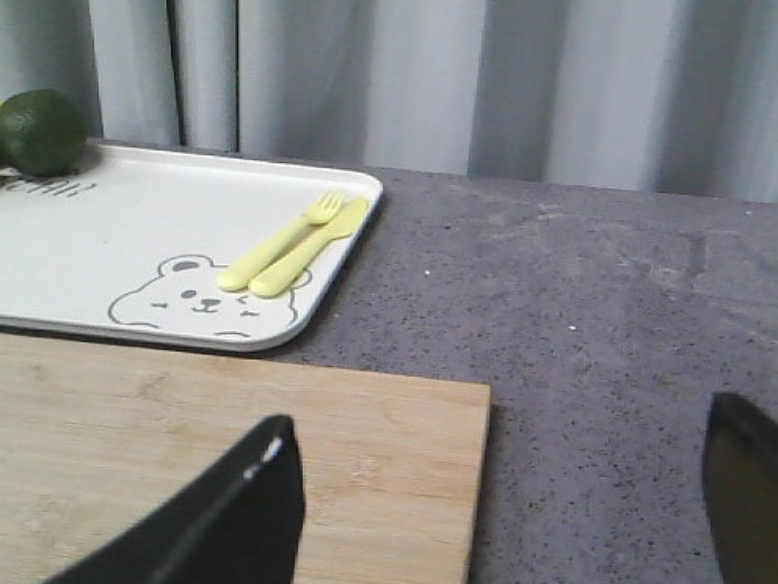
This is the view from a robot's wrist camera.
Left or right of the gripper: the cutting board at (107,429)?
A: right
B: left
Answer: B
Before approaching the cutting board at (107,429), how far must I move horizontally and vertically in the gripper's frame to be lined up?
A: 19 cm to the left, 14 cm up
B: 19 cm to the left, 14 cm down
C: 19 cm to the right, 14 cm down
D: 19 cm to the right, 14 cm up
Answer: B
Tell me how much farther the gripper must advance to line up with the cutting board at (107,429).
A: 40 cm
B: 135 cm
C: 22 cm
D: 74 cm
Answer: C
